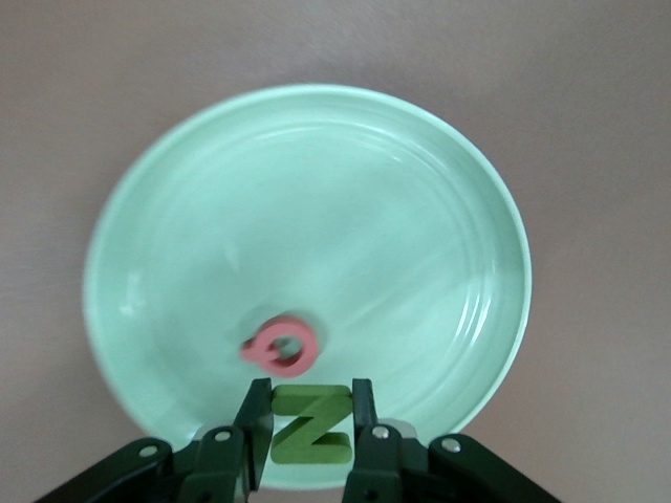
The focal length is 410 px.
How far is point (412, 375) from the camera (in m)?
0.22
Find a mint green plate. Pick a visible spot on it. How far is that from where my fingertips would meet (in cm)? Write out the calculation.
Where the fingertips would meet: at (311, 400), depth: about 16.4 cm
Mint green plate: at (327, 204), depth: about 19.0 cm
Forward = object depth - fingertip depth = 19.0 - 16.4 = 2.6 cm
Right of the fingertips: about 0.6 cm
Down from the fingertips: about -8.2 cm
Straight-line distance = sqrt(forward^2 + right^2 + down^2) = sqrt(2.6^2 + 0.6^2 + (-8.2)^2) = 8.6 cm
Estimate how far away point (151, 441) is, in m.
0.11
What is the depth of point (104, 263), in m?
0.17
